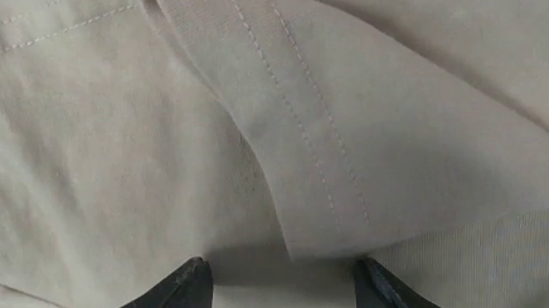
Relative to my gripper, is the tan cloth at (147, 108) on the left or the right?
Left for the tan cloth at (147, 108).

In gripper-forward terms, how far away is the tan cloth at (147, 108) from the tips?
Approximately 2.9 centimetres.

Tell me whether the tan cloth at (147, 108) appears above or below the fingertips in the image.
In the image, the tan cloth at (147, 108) is above the fingertips.

